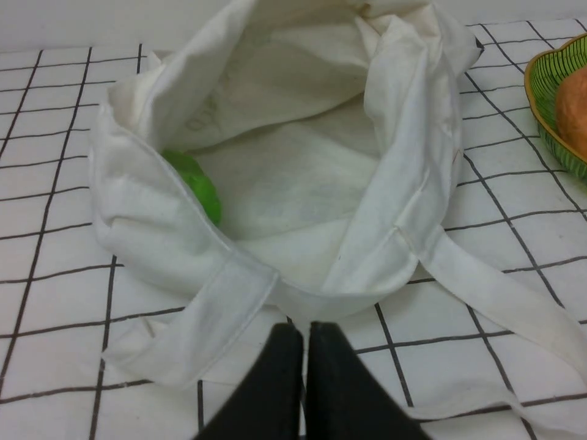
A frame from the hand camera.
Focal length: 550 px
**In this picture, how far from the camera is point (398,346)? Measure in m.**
~0.272 m

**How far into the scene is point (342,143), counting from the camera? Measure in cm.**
~40.0 cm

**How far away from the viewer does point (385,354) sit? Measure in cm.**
~26.9 cm

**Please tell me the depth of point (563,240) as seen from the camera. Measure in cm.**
~32.7 cm

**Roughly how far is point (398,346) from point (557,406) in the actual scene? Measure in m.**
~0.073 m

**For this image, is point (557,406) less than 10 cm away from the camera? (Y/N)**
N

